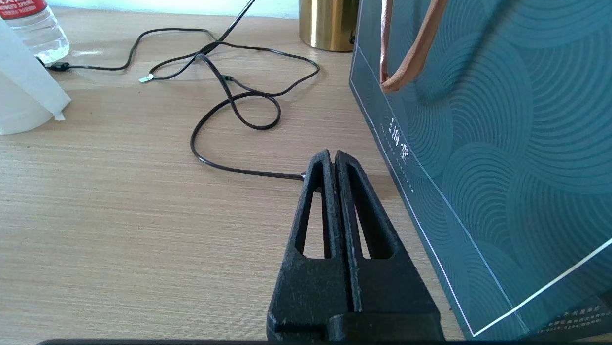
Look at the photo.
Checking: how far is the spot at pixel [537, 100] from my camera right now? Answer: 13.3 centimetres
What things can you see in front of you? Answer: I can see a tabletop with a tangled cable, a plastic bottle, a white object like a roll or cup, a gold-coloured container, and a patterned bag or box with a brown strap.
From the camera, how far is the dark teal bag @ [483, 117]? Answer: 17.0 centimetres
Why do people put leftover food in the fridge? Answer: The cold slows the growth of bacteria, so the food stays safe to eat for longer.
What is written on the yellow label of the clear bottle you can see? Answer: The label on the clear bottle is red rather than yellow, and I can't make out its writing.
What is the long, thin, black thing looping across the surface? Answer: It is a cable.
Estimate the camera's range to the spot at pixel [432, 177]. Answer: 23.3 centimetres
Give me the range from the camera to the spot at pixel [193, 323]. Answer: 21.8 centimetres
